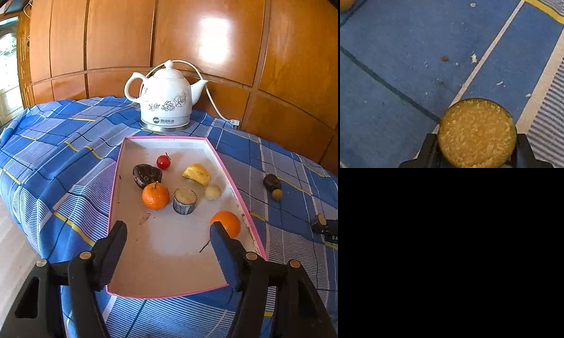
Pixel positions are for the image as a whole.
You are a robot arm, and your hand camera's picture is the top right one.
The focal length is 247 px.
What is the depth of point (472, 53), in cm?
15.0
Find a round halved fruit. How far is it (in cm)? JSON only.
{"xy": [477, 134], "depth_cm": 10.7}
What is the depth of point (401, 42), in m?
0.15
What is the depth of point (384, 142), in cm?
12.2
